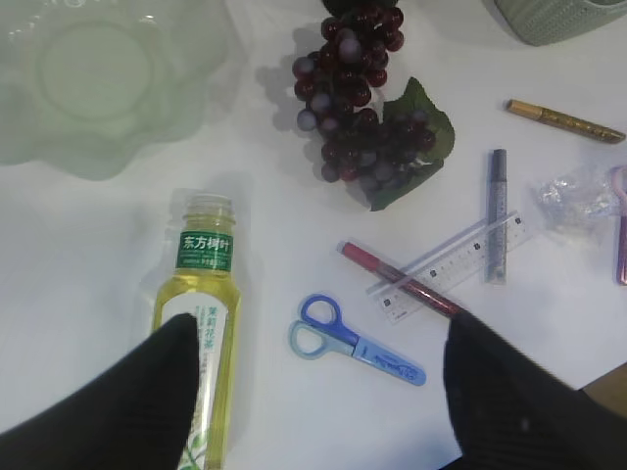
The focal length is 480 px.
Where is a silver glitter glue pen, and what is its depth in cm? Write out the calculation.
Location: (497, 196)
Opposite edges: (495, 283), (499, 149)
Size in pixels = sqrt((499 - 495)**2 + (283 - 149)**2) = 134 px
Physical size ~ 12.8 cm
Distance from the camera = focal length * physical size / size in pixels = 480 * 12.8 / 134 = 45.9 cm
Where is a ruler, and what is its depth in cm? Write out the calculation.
Location: (460, 257)
Opposite edges: (439, 245), (461, 282)
Size in pixels = sqrt((461 - 439)**2 + (282 - 245)**2) = 43 px
Physical size ~ 3.8 cm
Distance from the camera = focal length * physical size / size in pixels = 480 * 3.8 / 43 = 42.4 cm
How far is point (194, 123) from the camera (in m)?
0.376
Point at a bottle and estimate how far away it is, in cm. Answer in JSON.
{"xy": [201, 289], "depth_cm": 34.0}
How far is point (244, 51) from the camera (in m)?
0.450
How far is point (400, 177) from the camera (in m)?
0.406
